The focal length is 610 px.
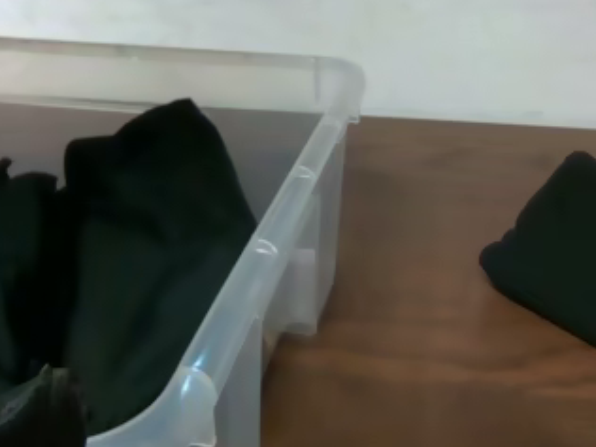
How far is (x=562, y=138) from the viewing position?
1.819ft

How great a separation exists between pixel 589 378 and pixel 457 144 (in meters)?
0.291

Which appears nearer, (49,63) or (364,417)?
(364,417)

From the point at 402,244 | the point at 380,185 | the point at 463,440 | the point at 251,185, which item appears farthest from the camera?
the point at 380,185

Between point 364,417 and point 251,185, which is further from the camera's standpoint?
point 251,185

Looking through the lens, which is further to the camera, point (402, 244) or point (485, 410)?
point (402, 244)

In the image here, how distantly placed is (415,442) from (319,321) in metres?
0.100

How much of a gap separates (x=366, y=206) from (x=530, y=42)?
23.6cm

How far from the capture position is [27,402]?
0.089m

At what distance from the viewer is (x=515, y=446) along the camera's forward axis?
0.927 feet

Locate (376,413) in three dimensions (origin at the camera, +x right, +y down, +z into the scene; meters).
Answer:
(0.040, 0.095, 0.306)

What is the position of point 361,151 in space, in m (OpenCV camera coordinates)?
(0.059, -0.065, 0.551)

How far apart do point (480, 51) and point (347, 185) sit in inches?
7.60

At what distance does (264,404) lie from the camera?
1.048 ft

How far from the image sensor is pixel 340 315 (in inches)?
14.53

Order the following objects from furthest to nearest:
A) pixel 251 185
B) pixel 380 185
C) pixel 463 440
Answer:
pixel 380 185 → pixel 251 185 → pixel 463 440

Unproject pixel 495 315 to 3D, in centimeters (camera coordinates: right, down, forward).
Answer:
(11.9, 5.6, 35.8)

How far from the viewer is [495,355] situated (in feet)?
1.089

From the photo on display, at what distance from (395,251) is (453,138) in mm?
193

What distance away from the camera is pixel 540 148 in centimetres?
54.2

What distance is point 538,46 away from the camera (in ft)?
1.777

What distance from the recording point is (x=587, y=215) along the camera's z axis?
35.5cm

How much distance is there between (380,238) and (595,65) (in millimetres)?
290
